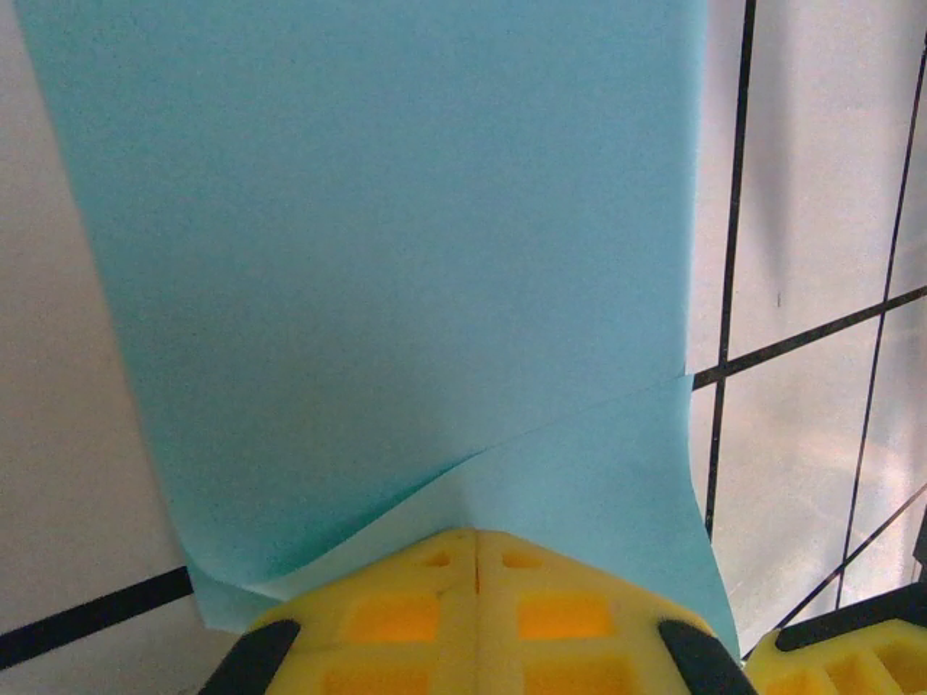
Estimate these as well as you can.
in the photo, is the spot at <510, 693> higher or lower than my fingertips Lower.
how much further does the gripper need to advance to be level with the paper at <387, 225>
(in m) ~0.005 meters.
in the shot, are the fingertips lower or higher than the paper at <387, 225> Lower.
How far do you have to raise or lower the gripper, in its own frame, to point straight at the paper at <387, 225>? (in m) 0.054 meters up.
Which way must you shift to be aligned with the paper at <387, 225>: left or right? Left.
